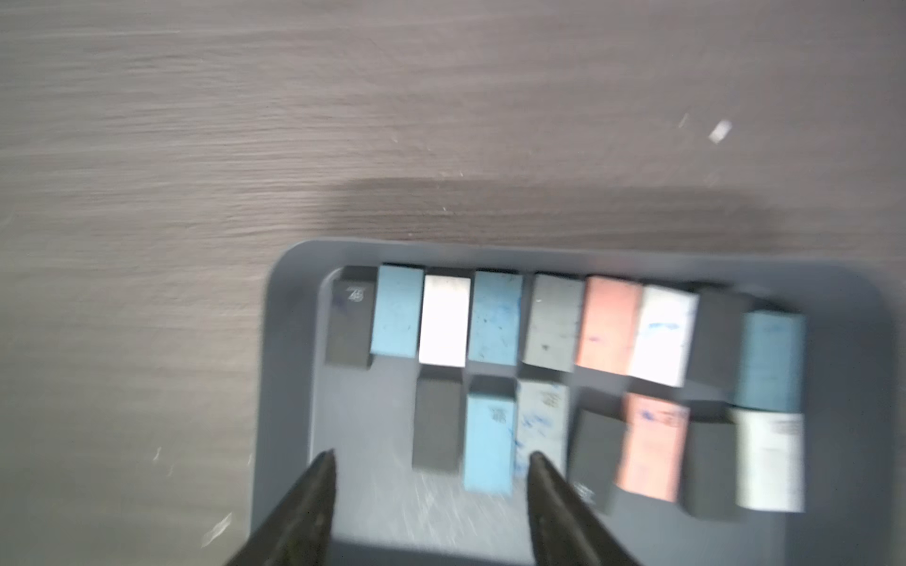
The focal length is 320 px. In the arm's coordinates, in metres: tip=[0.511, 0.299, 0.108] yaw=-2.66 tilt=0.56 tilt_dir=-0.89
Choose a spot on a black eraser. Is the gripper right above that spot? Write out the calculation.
Black eraser: at (435, 422)
Spot straight below the gripper: (457, 399)
Offset right in the picture ≈ -0.012 m
Offset up in the picture ≈ -0.012 m
Picture right, in the arm's axes = (cos(yaw), sin(yaw)) = (cos(-2.66), sin(-2.66)) = (-0.886, -0.463)
Picture up, in the arm's axes = (-sin(yaw), cos(yaw)) = (0.463, -0.886)
Move = offset right × picture right + offset up × picture up = -0.012 × (-0.886, -0.463) + (-0.012) × (0.463, -0.886) = (0.005, 0.016) m
New position = tip + move = (0.511, 0.299) + (0.005, 0.016) = (0.516, 0.315) m
Length of the move = √(0.005² + 0.016²) = 0.017 m
Lined up (within 0.02 m)? 0.017 < 0.02, so yes
